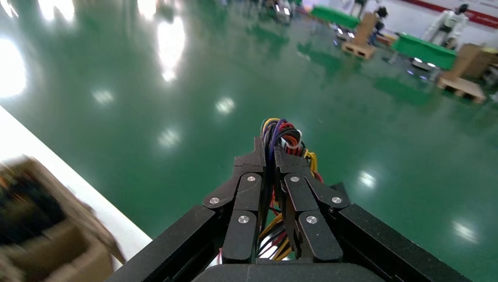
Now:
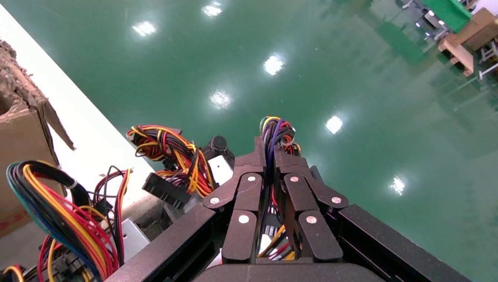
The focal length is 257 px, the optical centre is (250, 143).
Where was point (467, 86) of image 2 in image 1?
[486, 111]
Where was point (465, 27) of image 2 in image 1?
[455, 63]
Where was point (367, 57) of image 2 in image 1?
[372, 113]
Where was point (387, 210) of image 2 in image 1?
[451, 264]
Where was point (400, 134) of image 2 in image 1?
[433, 177]
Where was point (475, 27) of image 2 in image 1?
[465, 60]
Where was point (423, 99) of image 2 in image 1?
[444, 136]
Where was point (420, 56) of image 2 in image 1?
[424, 97]
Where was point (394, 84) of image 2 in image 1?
[408, 130]
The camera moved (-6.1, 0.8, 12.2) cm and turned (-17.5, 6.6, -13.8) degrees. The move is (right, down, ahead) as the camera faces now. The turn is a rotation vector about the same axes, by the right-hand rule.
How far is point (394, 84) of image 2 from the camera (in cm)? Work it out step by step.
Match in image 1: (408, 130)
Lens distortion: small
Without the rotation = (408, 130) rotated by (17.5, -6.6, 13.8) degrees = (383, 87)
Disparity in x = 383 − 394 = -11 px
Pixels from centre = 383 − 250 = 133 px
Depth = (focal length × move right − pixels from centre × move ahead) ÷ disparity = (257 × (-6.1) − 133 × 12.2) ÷ (-11) = (-1567.7 − 1622.6) ÷ (-11) = -3190.3 ÷ (-11) = 290.0 cm
